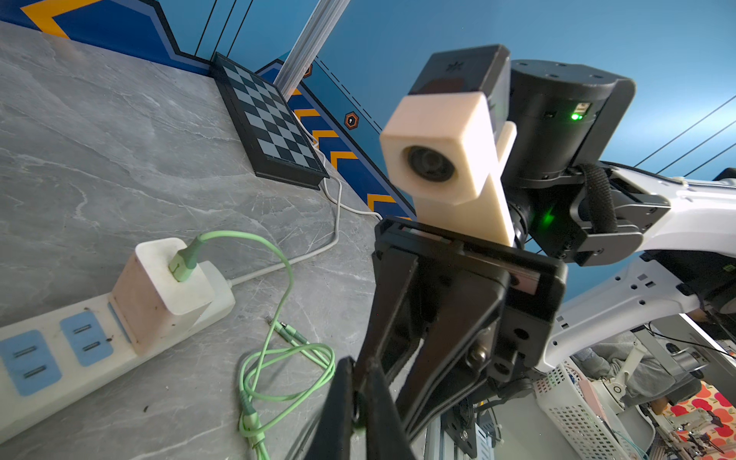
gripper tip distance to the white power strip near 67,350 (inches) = 7.5
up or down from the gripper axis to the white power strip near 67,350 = down
